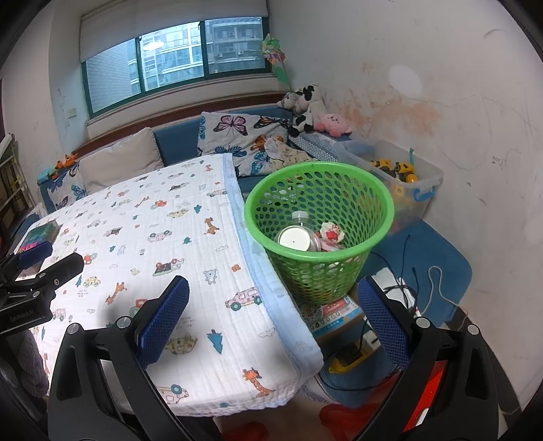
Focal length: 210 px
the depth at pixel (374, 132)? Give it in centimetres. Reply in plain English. The distance between the lens and pixel (374, 132) is 96.3 centimetres.
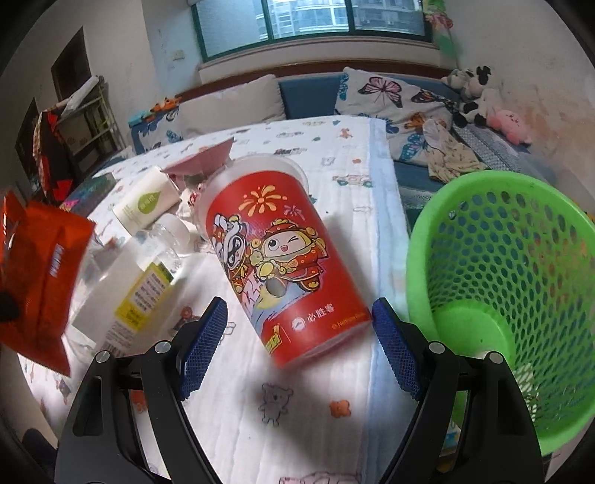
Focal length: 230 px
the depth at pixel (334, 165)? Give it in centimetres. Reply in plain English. The distance between the lens and pixel (334, 165) is 29.2 centimetres.
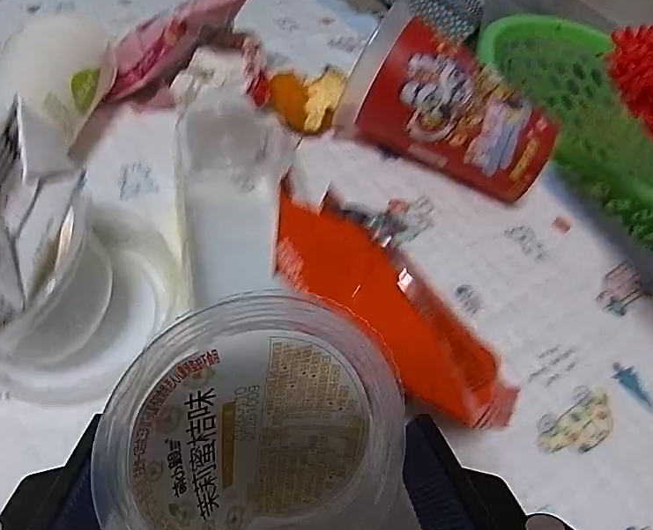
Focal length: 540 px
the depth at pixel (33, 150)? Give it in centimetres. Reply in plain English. The distance between the lens and pixel (33, 150) is 16.0 centimetres.
